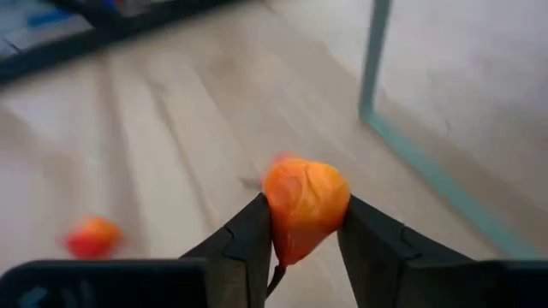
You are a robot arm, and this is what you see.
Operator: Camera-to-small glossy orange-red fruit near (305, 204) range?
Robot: 9.0 cm
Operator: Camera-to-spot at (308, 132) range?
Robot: 24.7 cm
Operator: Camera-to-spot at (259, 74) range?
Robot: 31.4 cm
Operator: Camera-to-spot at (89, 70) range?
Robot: 37.4 cm
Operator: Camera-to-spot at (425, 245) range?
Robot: 6.4 cm
